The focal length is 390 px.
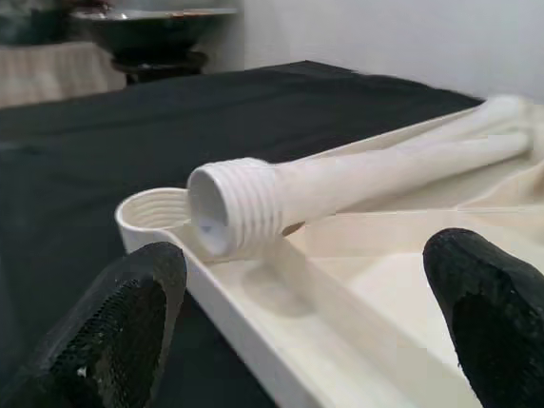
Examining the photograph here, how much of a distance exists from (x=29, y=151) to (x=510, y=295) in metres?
0.453

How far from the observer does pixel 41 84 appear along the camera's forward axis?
1111 mm

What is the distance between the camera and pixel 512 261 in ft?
0.249

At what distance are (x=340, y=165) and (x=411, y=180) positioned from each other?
6.1 cm

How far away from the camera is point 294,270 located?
0.203 meters

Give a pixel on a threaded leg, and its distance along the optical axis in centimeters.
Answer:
(350,187), 22.0 centimeters

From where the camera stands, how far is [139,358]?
73mm

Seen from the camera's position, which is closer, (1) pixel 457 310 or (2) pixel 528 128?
(1) pixel 457 310

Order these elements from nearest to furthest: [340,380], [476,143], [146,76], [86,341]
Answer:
[86,341] → [340,380] → [476,143] → [146,76]

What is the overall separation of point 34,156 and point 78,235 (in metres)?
0.171

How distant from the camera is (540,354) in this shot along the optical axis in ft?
0.199

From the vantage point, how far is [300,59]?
81.3 centimetres

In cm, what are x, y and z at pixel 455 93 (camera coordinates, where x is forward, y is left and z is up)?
(56.9, -27.2, 16.4)

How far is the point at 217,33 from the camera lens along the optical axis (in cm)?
95.9

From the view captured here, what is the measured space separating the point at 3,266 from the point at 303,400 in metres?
0.214

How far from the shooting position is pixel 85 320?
0.213ft

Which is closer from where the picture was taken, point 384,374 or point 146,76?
point 384,374

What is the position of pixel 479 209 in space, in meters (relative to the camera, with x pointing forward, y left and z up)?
(0.243, -0.132, -0.004)
